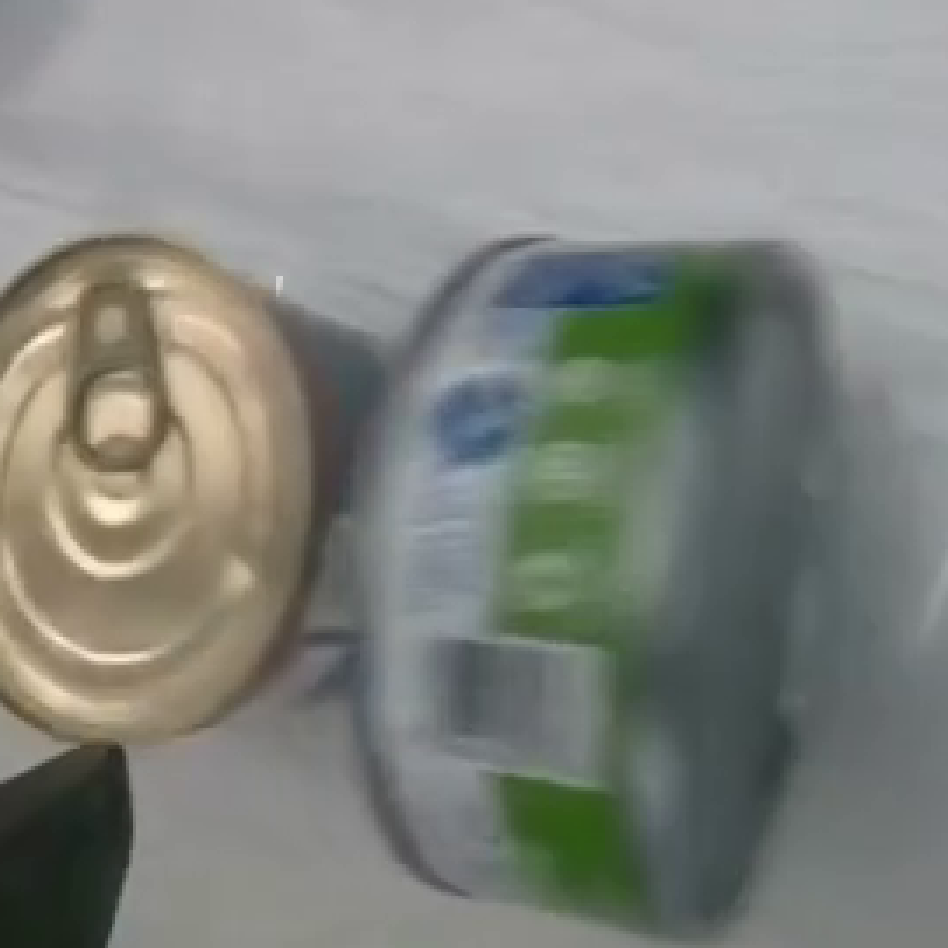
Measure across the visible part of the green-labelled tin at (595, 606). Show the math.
Real size ≈ 7.6 cm
Opposite edges: (582, 914), (612, 244)
Apparent size = √((612 − 582)² + (914 − 244)²) = 671 px
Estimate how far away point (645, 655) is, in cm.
11.4
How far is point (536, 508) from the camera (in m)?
0.119
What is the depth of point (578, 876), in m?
0.123
